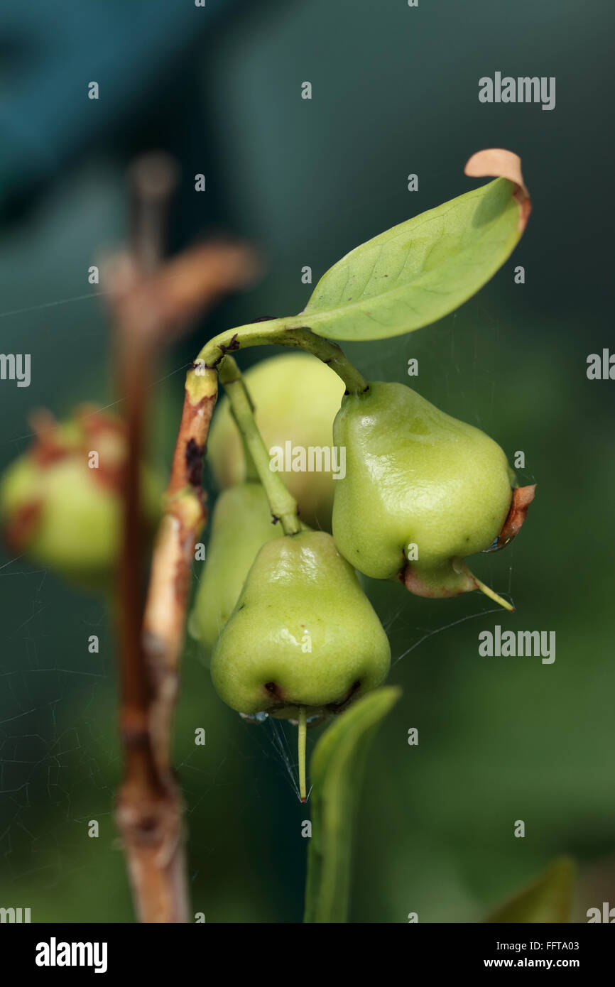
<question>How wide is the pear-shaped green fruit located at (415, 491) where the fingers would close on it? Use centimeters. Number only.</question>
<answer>3.5</answer>
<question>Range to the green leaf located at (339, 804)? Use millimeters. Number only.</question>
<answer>253</answer>
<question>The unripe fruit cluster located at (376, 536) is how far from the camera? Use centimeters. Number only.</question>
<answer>27.3</answer>
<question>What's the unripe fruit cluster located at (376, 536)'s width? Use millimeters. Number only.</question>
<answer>64</answer>
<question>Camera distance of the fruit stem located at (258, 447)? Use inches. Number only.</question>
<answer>11.1</answer>
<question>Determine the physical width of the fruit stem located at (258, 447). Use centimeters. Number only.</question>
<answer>0.3</answer>
